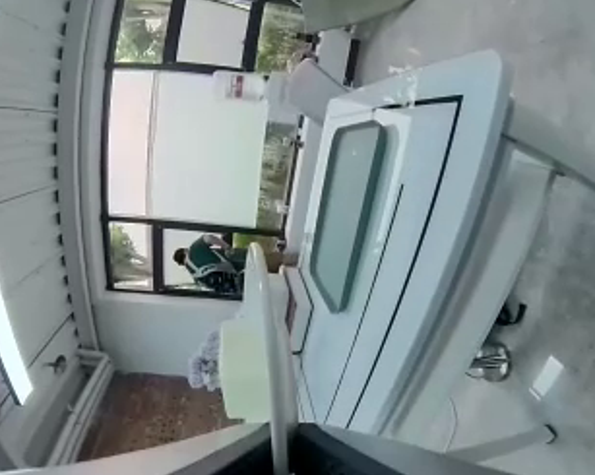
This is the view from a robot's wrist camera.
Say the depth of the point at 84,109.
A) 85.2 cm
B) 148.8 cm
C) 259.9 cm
C
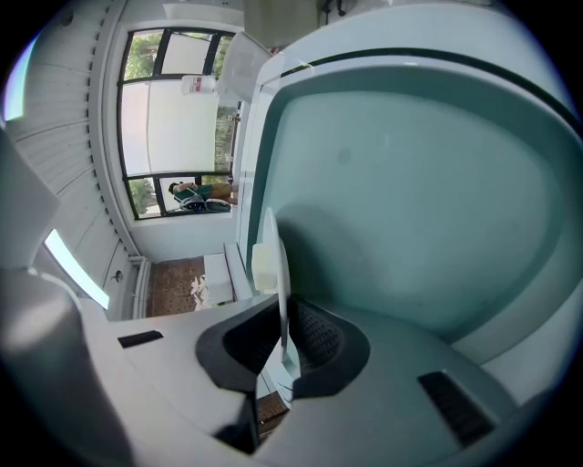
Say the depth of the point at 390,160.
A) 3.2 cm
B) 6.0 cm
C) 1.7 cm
B
